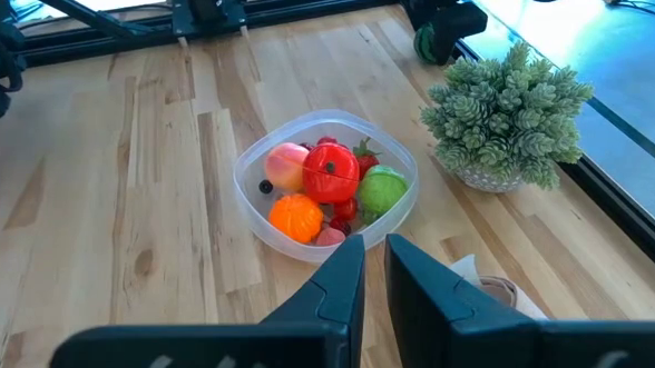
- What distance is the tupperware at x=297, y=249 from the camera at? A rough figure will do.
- 357 mm
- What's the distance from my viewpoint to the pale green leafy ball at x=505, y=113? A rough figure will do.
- 337 mm
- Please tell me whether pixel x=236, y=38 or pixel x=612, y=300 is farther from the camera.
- Pixel x=236, y=38
